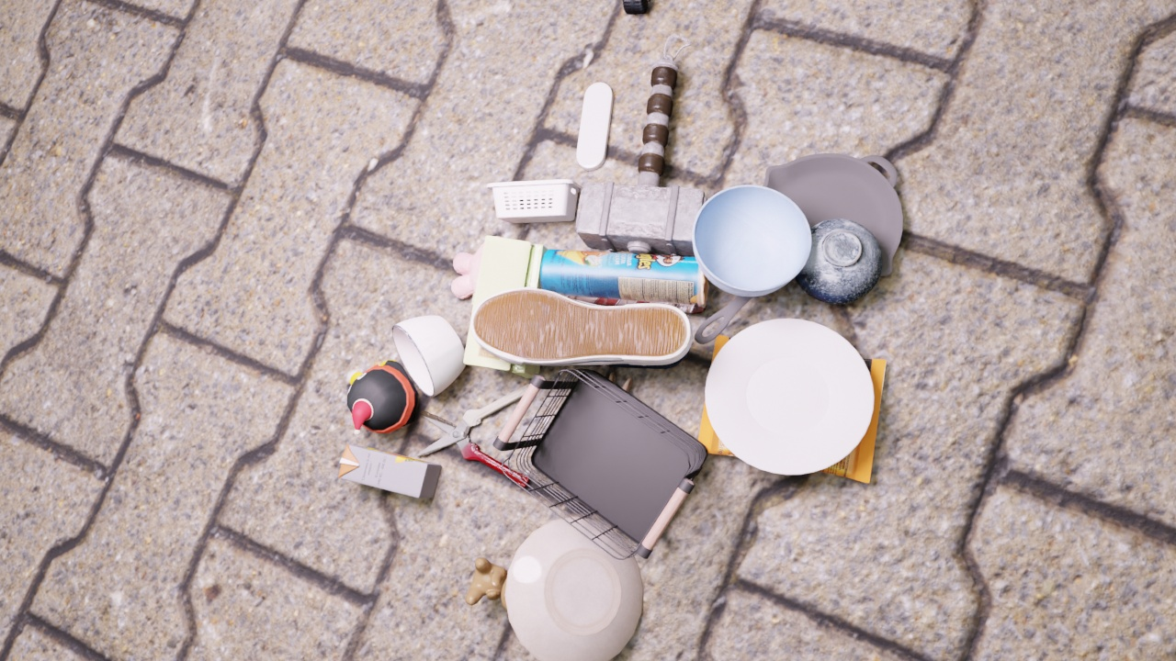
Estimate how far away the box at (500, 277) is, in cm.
117.7
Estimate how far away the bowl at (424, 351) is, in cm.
119.9
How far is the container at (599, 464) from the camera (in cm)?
108.5
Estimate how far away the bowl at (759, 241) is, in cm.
108.8
